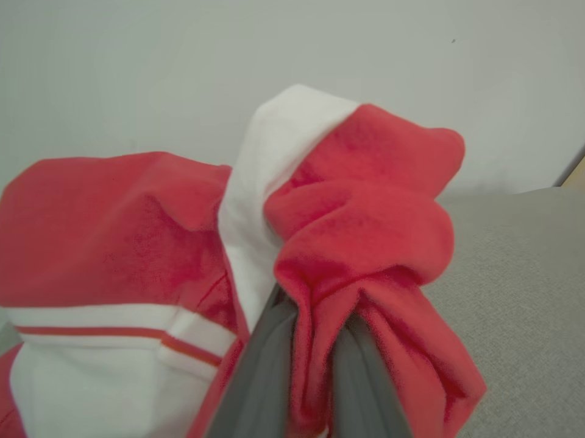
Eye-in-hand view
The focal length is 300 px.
point <393, 80> observed depth = 0.386 m
point <128, 139> distance from viewpoint = 0.310 m
point <421, 97> depth (from camera) = 0.420 m
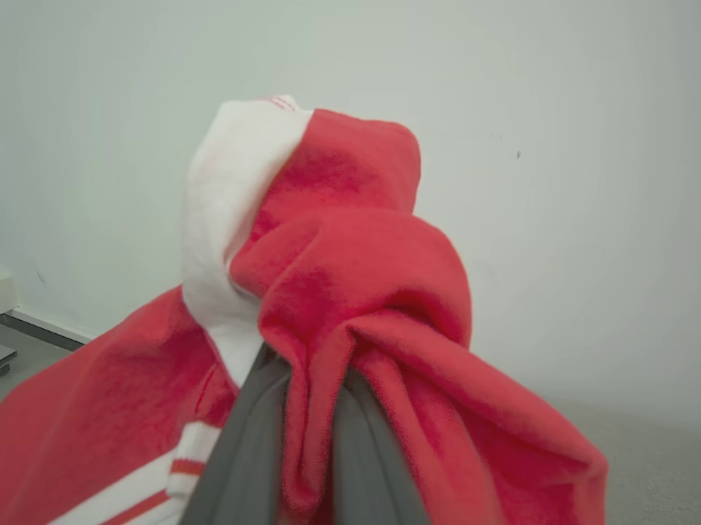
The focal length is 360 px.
point <588, 286> observed depth = 0.523 m
point <684, 88> distance from viewpoint = 0.433 m
point <525, 189> depth (from camera) = 0.501 m
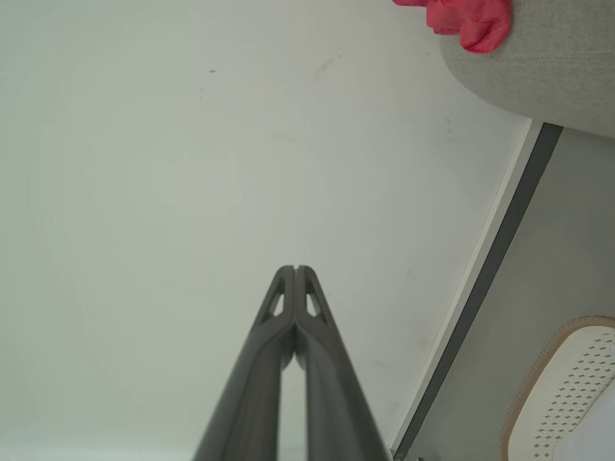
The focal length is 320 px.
point <453, 93> observed depth = 0.524 m
point <173, 420> distance from viewpoint = 0.797 m
point <416, 322> depth (from camera) = 0.717 m
